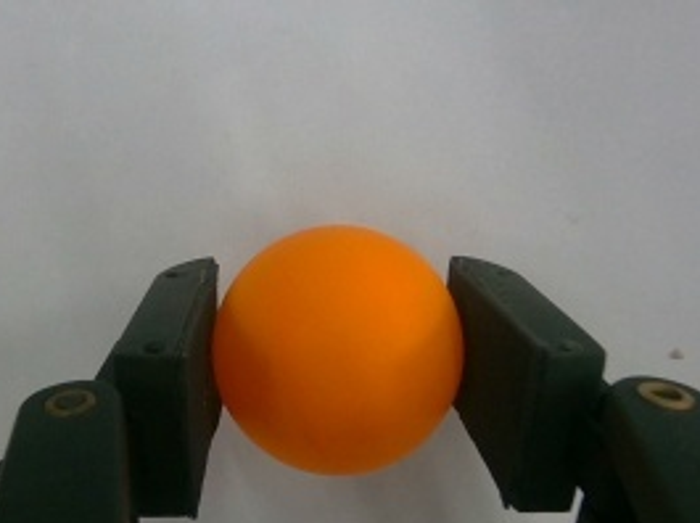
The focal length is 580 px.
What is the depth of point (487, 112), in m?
0.12
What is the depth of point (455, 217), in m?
0.12
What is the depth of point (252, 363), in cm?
8.6
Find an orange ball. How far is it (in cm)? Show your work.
Pixel: (336, 344)
Endpoints: (336, 228), (336, 474)
Size in pixels = 474 − 228 = 246 px
Physical size ≈ 3.8 cm
Depth = focal length × physical size / size in pixels = 580 × 3.8 / 246 = 9.0 cm
